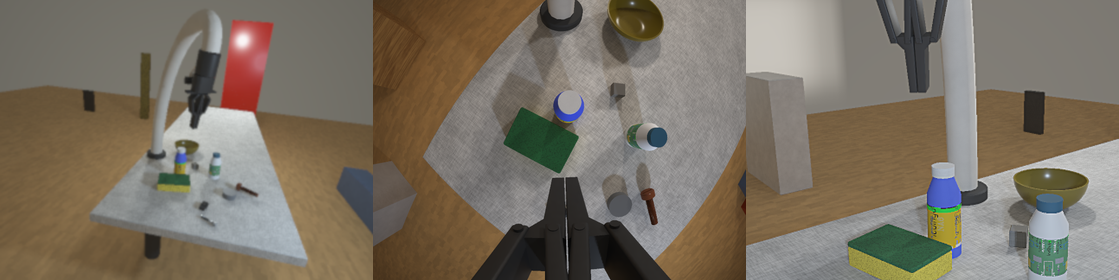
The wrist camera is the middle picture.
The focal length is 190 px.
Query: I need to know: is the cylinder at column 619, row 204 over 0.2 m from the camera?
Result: Yes.
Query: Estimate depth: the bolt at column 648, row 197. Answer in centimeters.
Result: About 33.7 cm.
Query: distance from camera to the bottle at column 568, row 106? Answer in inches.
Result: About 9.4 in.
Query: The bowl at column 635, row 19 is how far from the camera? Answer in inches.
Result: About 13.6 in.
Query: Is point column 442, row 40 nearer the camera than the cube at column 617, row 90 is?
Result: No.
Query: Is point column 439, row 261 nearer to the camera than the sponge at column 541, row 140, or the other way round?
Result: The sponge at column 541, row 140.
